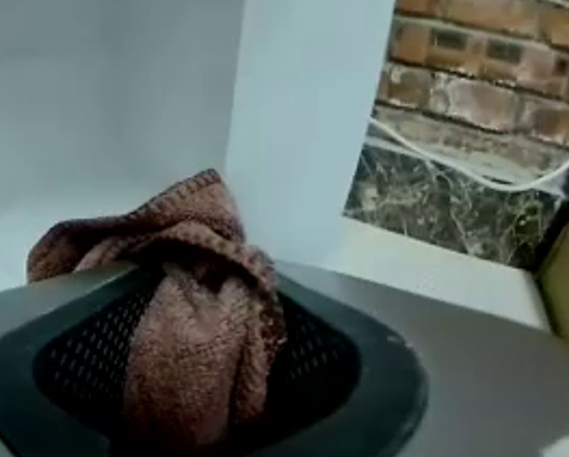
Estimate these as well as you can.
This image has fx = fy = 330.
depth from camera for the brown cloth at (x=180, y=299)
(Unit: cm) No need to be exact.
10 centimetres
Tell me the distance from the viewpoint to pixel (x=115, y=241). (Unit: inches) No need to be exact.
4 inches
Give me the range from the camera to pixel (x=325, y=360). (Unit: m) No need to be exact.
0.09 metres
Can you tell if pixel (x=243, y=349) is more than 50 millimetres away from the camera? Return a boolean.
True
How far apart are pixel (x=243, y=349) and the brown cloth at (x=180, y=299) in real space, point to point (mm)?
22 millimetres
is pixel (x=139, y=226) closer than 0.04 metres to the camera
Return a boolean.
False
